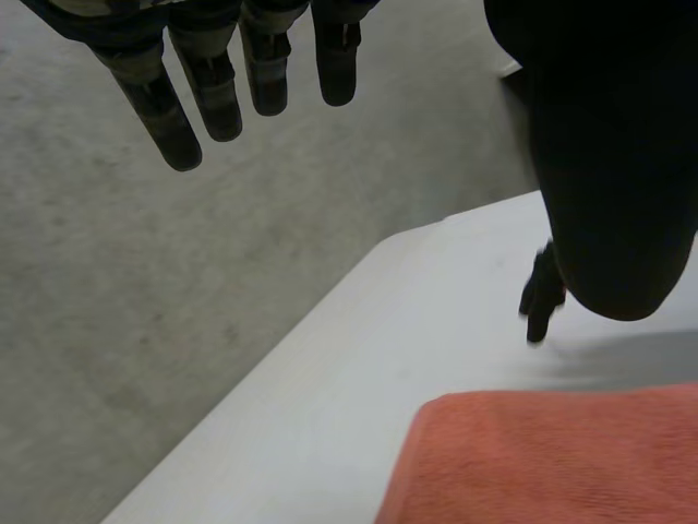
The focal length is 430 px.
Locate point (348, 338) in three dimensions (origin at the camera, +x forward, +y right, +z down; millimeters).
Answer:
(632, -2, 108)

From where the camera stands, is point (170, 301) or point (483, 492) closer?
point (483, 492)

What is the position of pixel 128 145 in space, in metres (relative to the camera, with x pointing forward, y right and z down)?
(0.655, -0.342, -0.185)

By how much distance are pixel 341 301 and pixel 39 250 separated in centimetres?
46.4

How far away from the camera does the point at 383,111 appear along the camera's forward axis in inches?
43.25

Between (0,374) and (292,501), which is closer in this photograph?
(292,501)

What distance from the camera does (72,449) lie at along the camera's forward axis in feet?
1.800

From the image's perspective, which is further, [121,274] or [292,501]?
[121,274]

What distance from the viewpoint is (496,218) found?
0.727 meters

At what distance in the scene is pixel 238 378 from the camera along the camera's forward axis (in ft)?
2.357

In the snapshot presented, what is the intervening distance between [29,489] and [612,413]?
2.072ft

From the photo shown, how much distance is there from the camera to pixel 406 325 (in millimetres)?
573

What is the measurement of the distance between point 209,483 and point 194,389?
0.198m

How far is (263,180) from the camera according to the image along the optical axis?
0.816m

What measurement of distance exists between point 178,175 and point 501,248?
523 mm

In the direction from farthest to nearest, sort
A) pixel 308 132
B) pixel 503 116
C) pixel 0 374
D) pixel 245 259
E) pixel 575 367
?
pixel 503 116, pixel 308 132, pixel 245 259, pixel 0 374, pixel 575 367

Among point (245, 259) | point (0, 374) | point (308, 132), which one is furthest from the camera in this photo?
point (308, 132)

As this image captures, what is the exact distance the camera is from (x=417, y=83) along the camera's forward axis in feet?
4.016

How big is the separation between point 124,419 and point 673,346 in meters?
0.643

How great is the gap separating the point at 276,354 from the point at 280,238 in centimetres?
22.2

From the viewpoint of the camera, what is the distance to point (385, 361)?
0.520 m

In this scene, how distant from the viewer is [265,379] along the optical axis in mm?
669

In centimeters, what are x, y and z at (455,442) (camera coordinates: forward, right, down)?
(30.0, 7.4, 12.4)
